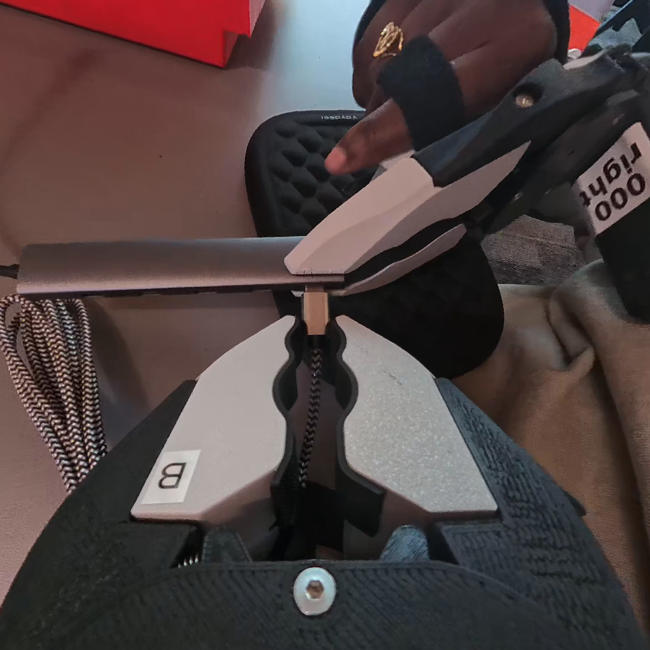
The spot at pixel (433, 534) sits 5.9 centimeters from the camera.
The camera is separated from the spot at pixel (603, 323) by 17.2 centimeters.
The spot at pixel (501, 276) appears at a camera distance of 125.9 centimeters.
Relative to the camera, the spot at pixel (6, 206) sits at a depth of 18.1 centimeters.
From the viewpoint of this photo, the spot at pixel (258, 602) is 4.6 centimeters away.
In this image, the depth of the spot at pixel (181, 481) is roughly 6.9 centimeters.
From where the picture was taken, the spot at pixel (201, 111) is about 23.9 centimeters away.
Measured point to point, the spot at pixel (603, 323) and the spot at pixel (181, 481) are 19.3 centimeters apart.
